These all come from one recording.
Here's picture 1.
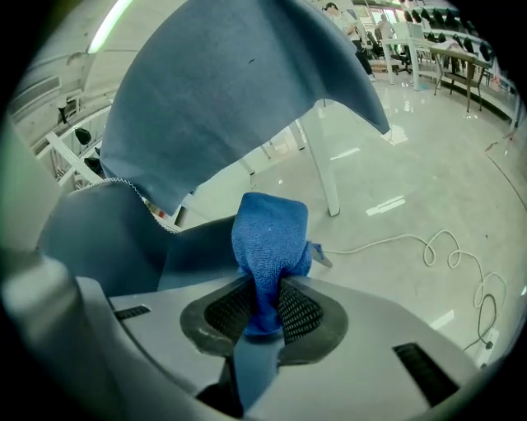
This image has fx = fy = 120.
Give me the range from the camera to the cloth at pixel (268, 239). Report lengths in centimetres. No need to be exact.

Along the camera's viewing axis, the cloth at pixel (268, 239) is 10 cm out.

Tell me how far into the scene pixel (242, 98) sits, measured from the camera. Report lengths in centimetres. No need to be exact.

Pixel (242, 98) appears at a camera distance of 19 cm.

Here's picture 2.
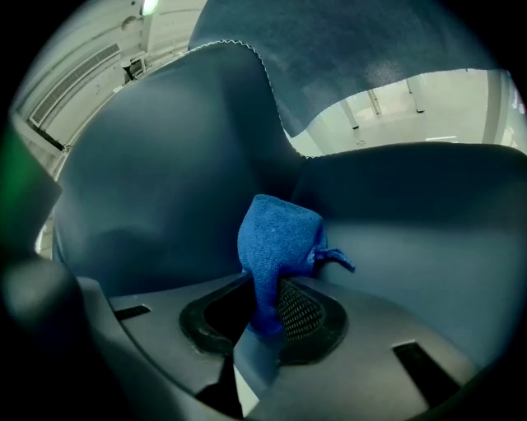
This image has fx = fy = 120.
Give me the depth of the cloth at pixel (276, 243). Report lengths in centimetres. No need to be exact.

Relative to the camera, the cloth at pixel (276, 243) sits at a depth of 10 cm.

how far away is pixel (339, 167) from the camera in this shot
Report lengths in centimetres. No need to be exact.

From where the picture was taken, pixel (339, 167) is about 16 cm away.

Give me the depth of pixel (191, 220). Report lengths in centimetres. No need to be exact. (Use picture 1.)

The range from the camera to pixel (191, 220) is 142 cm.

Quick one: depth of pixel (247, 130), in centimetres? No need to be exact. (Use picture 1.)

The range from the camera to pixel (247, 130) is 25 cm.

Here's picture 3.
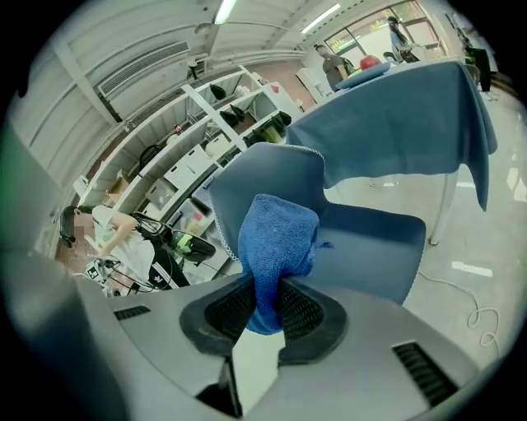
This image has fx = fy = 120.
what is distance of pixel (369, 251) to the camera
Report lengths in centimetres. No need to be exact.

By my estimate, pixel (369, 251) is 29 cm from the camera.

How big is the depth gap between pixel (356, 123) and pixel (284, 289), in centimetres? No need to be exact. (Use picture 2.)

Seen from the camera, pixel (356, 123) lies further off than pixel (284, 289) by about 63 cm.

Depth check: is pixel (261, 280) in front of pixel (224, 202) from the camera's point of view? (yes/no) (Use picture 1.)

yes

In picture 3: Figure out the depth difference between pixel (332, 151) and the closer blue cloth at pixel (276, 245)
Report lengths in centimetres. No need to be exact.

The distance from the camera to pixel (332, 151) minus the distance to the blue cloth at pixel (276, 245) comes out to 33 cm.

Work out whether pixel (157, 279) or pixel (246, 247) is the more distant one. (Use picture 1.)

Between pixel (157, 279) and pixel (246, 247), the object deeper in the scene is pixel (157, 279).

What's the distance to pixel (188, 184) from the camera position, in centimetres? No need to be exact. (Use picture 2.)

The depth of pixel (188, 184) is 13 cm.

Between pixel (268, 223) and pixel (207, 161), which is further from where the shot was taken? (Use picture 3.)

For pixel (207, 161) versus pixel (268, 223), the deeper object is pixel (207, 161).

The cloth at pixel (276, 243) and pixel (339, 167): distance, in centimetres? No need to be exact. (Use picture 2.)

The distance separating the cloth at pixel (276, 243) and pixel (339, 167) is roughly 15 cm.

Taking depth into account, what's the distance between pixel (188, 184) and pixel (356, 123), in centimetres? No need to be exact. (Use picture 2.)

Taking depth into account, pixel (188, 184) and pixel (356, 123) are 120 cm apart.

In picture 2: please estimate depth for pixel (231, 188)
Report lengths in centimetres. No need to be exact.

Seen from the camera, pixel (231, 188) lies at a depth of 16 cm.

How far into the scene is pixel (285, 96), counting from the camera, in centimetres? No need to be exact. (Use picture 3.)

The estimated depth of pixel (285, 96) from the camera is 176 cm.

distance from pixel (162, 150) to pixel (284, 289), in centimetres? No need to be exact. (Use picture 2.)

The distance separating pixel (162, 150) and pixel (284, 289) is roughly 19 cm.

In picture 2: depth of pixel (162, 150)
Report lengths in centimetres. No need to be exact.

Along the camera's viewing axis, pixel (162, 150) is 11 cm out.

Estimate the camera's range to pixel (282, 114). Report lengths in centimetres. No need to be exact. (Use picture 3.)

The camera depth at pixel (282, 114) is 167 cm.

